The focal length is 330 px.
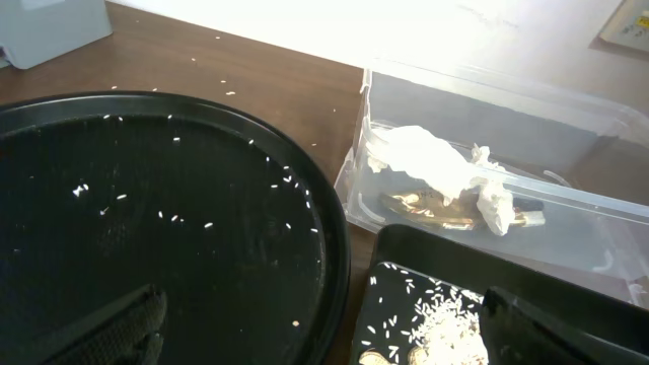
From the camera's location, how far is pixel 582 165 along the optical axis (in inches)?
16.73

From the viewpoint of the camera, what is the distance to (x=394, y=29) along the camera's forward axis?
547 millimetres

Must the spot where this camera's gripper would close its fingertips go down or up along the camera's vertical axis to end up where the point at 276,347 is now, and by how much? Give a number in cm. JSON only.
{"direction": "down", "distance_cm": 7.5}

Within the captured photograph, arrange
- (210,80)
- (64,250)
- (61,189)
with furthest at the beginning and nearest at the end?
(210,80) → (61,189) → (64,250)

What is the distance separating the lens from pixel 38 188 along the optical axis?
270 mm

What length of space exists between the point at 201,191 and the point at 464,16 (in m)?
0.48

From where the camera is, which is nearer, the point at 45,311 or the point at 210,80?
the point at 45,311

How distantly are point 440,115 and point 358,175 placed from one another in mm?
172

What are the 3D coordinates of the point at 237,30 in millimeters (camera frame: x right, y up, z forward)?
(-151, 271, 588)

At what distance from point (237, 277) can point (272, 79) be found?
33.4 cm

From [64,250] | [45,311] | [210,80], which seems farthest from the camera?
[210,80]

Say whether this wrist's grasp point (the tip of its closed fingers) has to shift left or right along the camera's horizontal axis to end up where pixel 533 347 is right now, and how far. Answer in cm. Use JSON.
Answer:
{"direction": "right", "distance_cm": 4.7}

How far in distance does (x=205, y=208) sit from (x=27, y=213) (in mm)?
130

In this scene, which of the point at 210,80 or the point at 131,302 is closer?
the point at 131,302

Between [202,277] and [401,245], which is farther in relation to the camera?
[401,245]

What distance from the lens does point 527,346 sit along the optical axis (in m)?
0.07

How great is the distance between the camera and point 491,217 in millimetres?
307

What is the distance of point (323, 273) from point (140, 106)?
0.895 feet

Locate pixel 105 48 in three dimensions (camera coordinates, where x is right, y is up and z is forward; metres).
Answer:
(-0.308, 0.191, 0.465)

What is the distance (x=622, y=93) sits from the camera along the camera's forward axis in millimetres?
555

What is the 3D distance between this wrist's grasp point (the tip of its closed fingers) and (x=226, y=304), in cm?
16.2

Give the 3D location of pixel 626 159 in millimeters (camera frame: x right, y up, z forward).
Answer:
(359, 26, 384)

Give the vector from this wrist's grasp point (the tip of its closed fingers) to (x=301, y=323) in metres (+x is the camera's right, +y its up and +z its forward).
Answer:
(-0.014, -0.066, 0.137)

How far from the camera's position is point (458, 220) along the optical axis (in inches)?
12.79

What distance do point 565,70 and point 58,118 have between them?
719 millimetres

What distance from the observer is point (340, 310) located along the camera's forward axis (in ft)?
0.74

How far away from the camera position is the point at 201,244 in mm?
263
